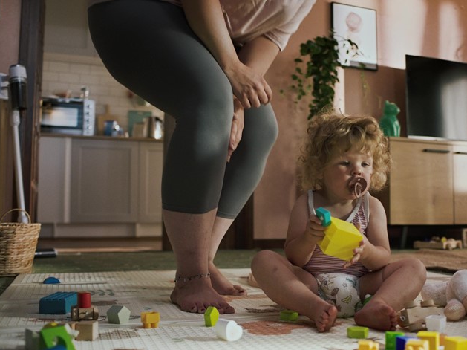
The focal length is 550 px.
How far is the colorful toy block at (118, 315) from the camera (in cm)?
75.0
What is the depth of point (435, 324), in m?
0.67
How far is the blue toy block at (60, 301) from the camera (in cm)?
83.4
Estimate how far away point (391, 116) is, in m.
2.84
